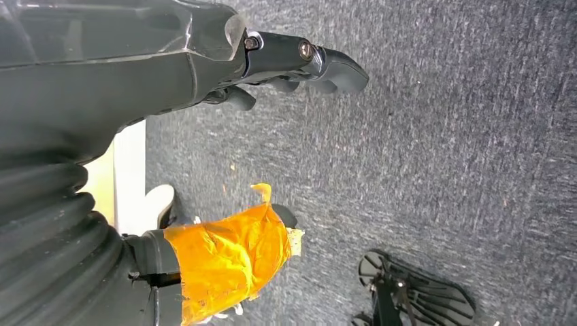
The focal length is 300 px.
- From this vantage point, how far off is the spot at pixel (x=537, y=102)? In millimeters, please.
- 475 millimeters
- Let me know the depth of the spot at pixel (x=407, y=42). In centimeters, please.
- 58.4 centimeters
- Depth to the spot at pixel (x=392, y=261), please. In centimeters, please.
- 65.5 centimeters
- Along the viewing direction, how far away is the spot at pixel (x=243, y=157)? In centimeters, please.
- 90.3 centimeters
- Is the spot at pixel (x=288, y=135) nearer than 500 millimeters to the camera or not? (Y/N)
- N
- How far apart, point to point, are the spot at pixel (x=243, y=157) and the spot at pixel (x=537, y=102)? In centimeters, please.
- 69.5 centimeters
